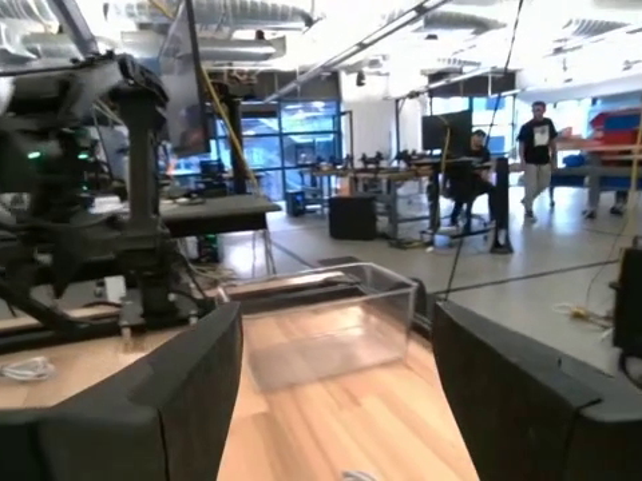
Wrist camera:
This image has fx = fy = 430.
deeper object, the point at (361,251) vs the point at (508,271) ... point at (361,251)
the point at (466,60) distance to camera (meters) ... 5.71
closer to viewer the point at (345,38) vs the point at (150,54) ... point at (150,54)
the point at (516,341) to the point at (42,60) dist (meters) ... 5.62
farther from viewpoint the point at (42,60) vs the point at (516,341) ... point at (42,60)
estimated 3D distance, the point at (345,38) to the point at (361,251) (meters) ... 2.67
